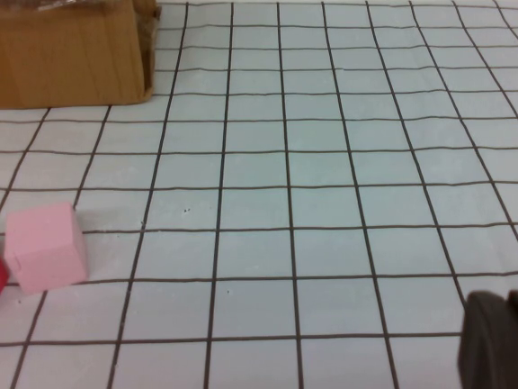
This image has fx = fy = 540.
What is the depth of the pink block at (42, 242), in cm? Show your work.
True span ≈ 4.7 cm
Opposite edges: (35, 208), (53, 287)
Apparent span = √((53 − 35)² + (287 − 208)²) = 81 px
Depth = focal length × true span / apparent span = 540 × 4.7 / 81 = 31.3 cm
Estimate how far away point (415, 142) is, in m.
0.430
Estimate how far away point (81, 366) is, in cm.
28.8
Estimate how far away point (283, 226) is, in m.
0.362
